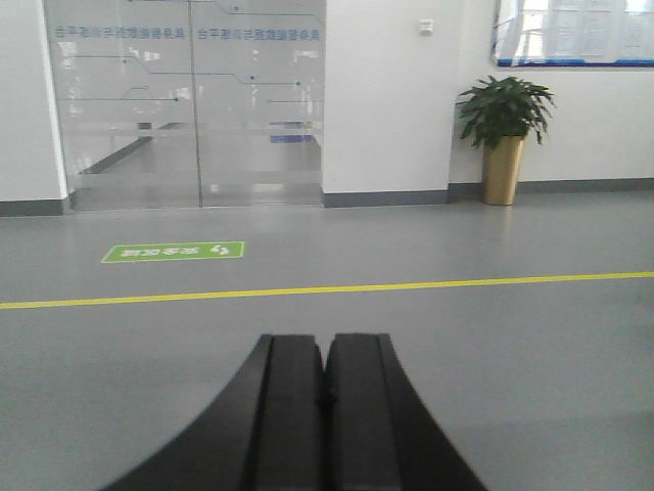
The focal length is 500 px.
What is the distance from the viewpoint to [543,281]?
99.81 inches

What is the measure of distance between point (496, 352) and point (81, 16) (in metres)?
3.213

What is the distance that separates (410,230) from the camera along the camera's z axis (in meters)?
3.303

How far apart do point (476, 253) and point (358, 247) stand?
679 millimetres

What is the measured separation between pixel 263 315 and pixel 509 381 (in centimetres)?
100.5

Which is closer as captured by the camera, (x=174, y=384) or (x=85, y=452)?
(x=85, y=452)

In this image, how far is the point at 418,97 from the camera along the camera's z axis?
12.105 feet

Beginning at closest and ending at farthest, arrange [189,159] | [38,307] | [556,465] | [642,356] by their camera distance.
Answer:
[556,465]
[642,356]
[38,307]
[189,159]

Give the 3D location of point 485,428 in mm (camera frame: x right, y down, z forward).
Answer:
(509, 613, 1506)

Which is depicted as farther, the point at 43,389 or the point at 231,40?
the point at 231,40

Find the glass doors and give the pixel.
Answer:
(195,102)

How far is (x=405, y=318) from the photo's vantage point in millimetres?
2163

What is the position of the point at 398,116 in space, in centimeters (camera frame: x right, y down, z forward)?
(61.6, -77.6, 371.4)

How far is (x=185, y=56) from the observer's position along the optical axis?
347.2 centimetres

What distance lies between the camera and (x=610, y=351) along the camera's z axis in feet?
6.284

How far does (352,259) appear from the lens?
9.247 ft

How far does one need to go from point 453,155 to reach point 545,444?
2.802 meters

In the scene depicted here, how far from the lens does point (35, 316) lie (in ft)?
7.189
